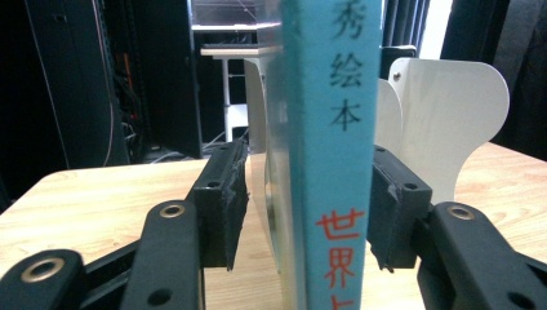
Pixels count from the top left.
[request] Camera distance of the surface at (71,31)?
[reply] 108.0 cm
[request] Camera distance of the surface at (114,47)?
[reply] 174.2 cm
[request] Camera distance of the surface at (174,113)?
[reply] 172.4 cm
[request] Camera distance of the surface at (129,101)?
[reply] 179.2 cm
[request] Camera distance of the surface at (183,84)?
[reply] 157.4 cm
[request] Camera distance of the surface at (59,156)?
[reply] 120.5 cm
